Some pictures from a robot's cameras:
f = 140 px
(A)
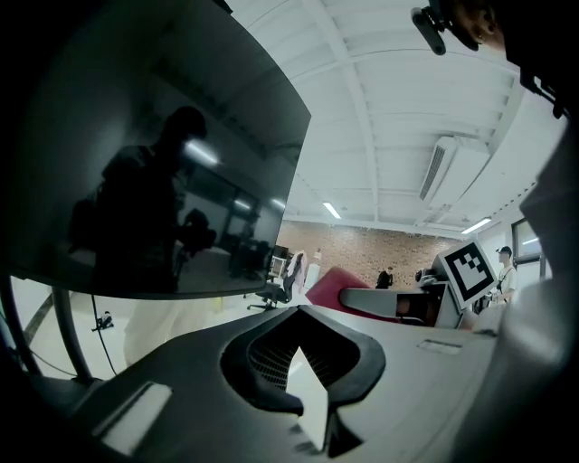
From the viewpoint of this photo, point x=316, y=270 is 4.22 m away.
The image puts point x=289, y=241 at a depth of 5.22 m.
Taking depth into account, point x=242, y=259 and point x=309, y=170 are 2.82 m apart.
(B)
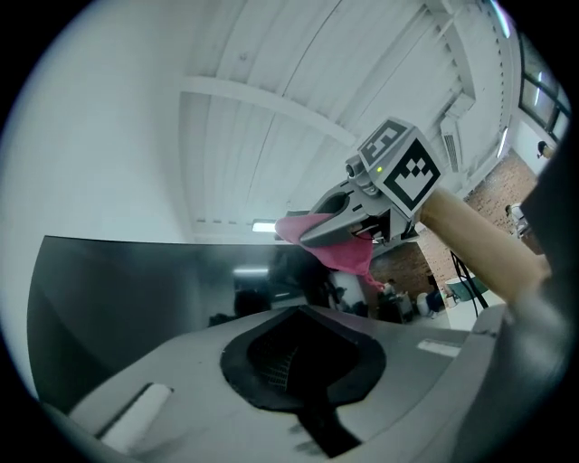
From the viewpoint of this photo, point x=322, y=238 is 0.18 m away.
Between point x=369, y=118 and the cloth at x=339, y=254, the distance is 1.58 m.
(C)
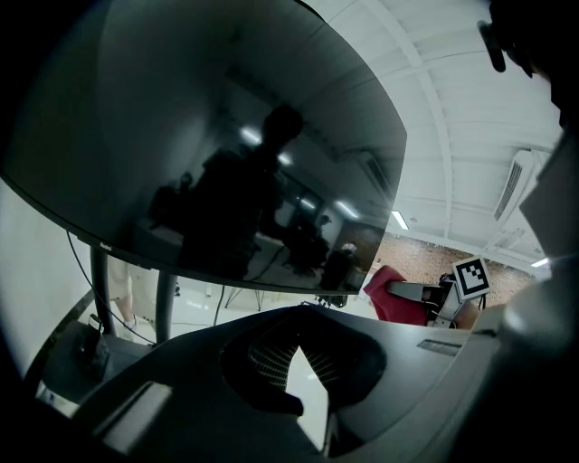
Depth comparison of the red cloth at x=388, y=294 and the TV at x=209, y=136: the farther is the red cloth.
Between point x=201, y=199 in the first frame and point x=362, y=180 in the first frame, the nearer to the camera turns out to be point x=201, y=199 in the first frame.
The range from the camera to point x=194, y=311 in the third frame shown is 1.11 m.
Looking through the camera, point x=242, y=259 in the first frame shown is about 0.31 m away.
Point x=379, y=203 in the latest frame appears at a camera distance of 0.37 m.
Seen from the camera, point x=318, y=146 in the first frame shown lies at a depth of 1.99 m.
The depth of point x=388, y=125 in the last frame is 0.32 m.
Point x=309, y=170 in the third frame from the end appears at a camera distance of 2.71 m.
